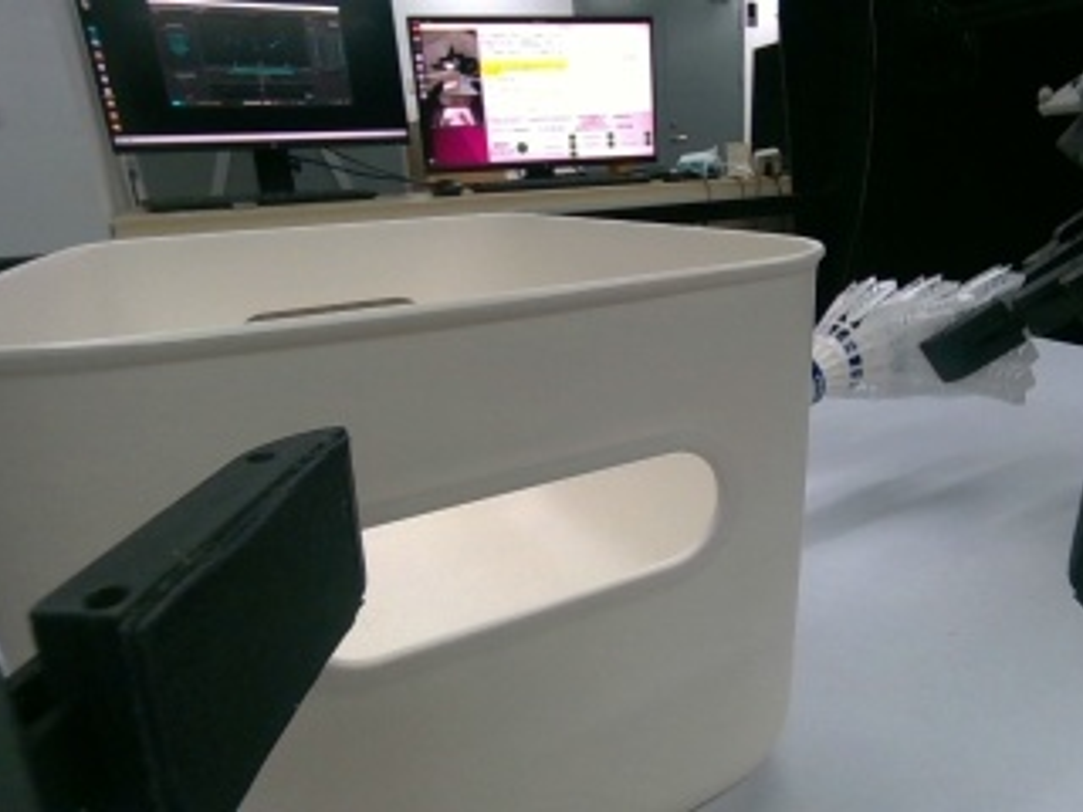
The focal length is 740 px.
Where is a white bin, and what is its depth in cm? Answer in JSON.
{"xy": [570, 404], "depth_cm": 13.7}
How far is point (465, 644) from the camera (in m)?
0.140
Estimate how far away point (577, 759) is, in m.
0.164
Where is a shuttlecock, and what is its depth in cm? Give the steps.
Position in the image: (881, 316)
Endpoints: (923, 279), (923, 394)
Span in the image = 394 - 279 = 115 px
Actual span ≈ 5.5 cm
Distance = focal length * actual span / span in the image = 740 * 5.5 / 115 = 35.4 cm
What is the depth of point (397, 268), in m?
0.359
